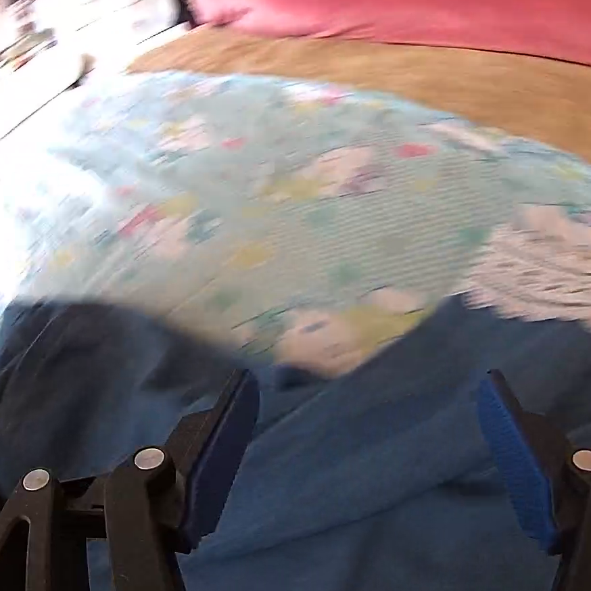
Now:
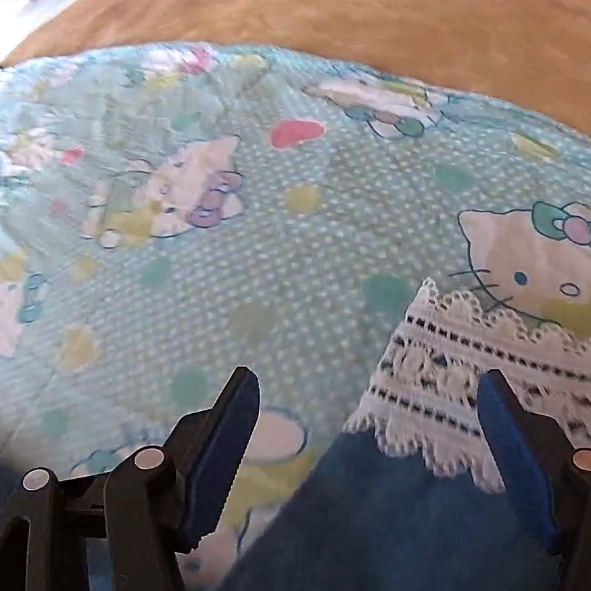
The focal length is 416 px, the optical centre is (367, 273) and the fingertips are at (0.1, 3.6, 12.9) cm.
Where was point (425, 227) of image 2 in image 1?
[496, 208]
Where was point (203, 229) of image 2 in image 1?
[354, 196]
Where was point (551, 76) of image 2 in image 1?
[585, 134]
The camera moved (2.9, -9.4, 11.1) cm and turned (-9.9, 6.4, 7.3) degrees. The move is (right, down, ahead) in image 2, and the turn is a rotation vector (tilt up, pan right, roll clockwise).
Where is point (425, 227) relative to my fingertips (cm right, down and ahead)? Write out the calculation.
In image 1: (496, 208)
Lens distortion: small
With the camera's turn undone = (496, 208) rotated by (9.9, -6.4, -7.3) degrees = (437, 121)
Shift in y = 121 − 227 = -106 px
Pixels from centre = 121 − 273 = -152 px
Depth = (focal length × move down − pixels from centre × move ahead) / shift = (416 × (-9.4) − (-152) × 11.1) / (-106) = (-3910.4 − (-1687.2)) / (-106) = -2223.2 / (-106) = 21.0 cm
Right of the camera = (x − centre x) × depth / focal length = (425 − 367) × 21.0 / 416 = 2.9 cm
Down from the camera = (y − centre y) × depth / focal length = (227 − 273) × 21.0 / 416 = -2.3 cm
Offset = (right, down, depth) − fingertips = (2.9, -2.3, 21.0) − (0.1, 3.6, 12.9) = (2.8, -5.9, 8.1) cm
If I closed now, would that point be between the fingertips? no
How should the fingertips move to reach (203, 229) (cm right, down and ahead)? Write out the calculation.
In image 1: (354, 196)
Lens distortion: small
With the camera's turn undone = (354, 196) rotated by (9.9, -6.4, -7.3) degrees = (290, 123)
Shift in y = 123 − 229 = -106 px
Pixels from centre = 123 − 273 = -150 px
Depth = (focal length × move down − pixels from centre × move ahead) / shift = (416 × (-9.4) − (-150) × 11.1) / (-106) = (-3910.4 − (-1665)) / (-106) = -2245.4 / (-106) = 21.2 cm
Right of the camera ≈ -8.9 cm
Down from the camera ≈ -2.4 cm
Offset = (right, down, depth) − fingertips = (-8.9, -2.4, 21.2) − (0.1, 3.6, 12.9) = (-9.0, -6.0, 8.3) cm
If I closed now, would that point be between the fingertips? no
